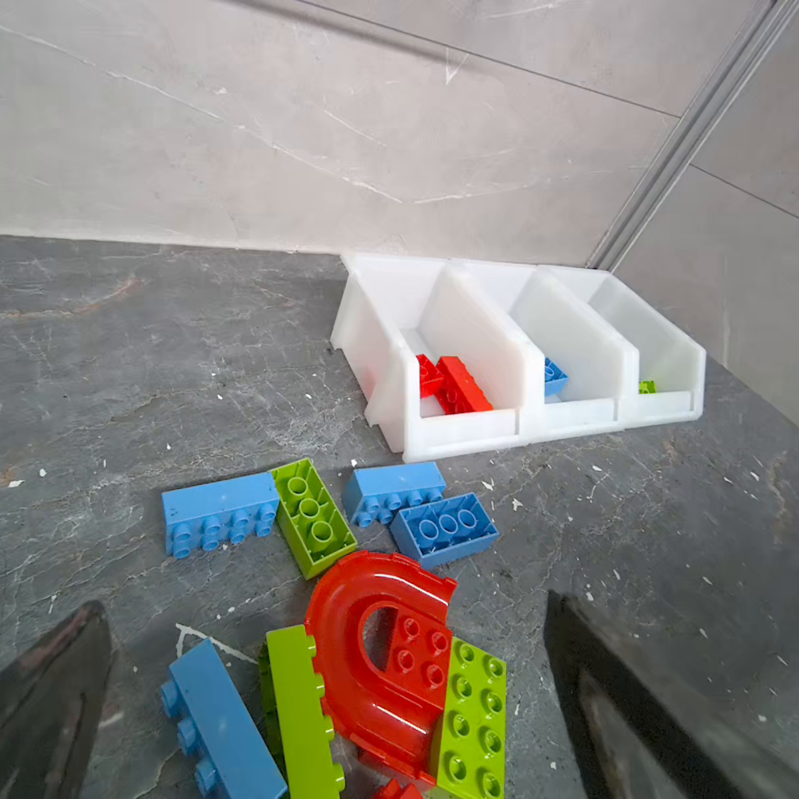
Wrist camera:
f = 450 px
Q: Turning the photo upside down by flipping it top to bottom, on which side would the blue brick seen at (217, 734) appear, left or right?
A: Left
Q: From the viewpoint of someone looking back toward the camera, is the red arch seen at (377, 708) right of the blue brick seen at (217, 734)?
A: No
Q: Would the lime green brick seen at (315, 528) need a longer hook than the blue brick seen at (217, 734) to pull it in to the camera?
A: Yes
